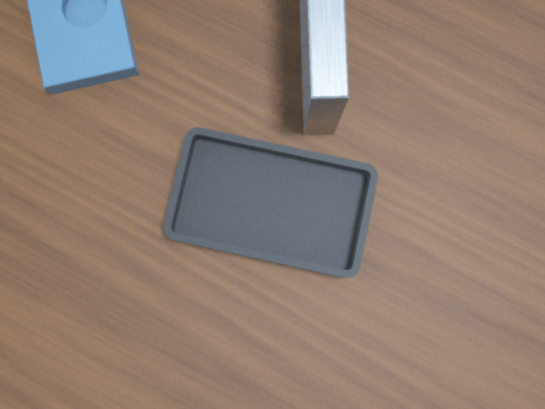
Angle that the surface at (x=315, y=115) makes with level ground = 90°
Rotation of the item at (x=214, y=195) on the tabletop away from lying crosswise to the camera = 12°
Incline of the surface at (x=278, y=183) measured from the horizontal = 0°
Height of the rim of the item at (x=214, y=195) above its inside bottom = 1.1 cm
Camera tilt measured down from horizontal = 83°
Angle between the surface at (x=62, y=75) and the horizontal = 0°
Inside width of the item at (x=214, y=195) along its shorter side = 5.1 cm
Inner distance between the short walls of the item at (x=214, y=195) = 9.1 cm
